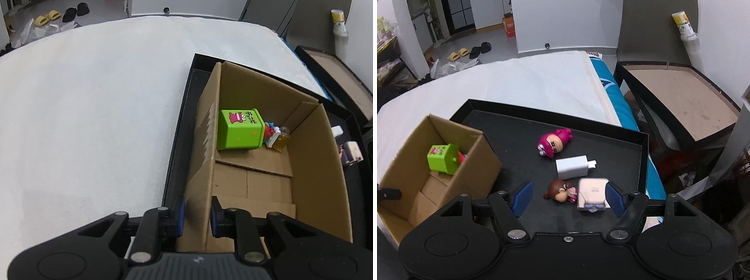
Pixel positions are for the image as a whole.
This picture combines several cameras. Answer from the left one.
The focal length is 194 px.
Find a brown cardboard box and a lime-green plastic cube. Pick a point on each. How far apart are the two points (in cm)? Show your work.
Brown cardboard box: pixel (254, 179), depth ≈ 24.1 cm
Lime-green plastic cube: pixel (238, 131), depth ≈ 22.0 cm
Gap across the image ≈ 6.3 cm
Depth gap = 24.1 - 22.0 = 2.1 cm
Straight-line distance = √(gap across the image² + depth gap²) = √(6.3² + 2.1²) = 6.6 cm
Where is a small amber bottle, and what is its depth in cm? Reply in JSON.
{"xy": [281, 139], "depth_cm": 25.6}
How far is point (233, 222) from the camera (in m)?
0.10
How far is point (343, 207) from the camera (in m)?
0.15
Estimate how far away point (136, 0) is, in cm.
101.0
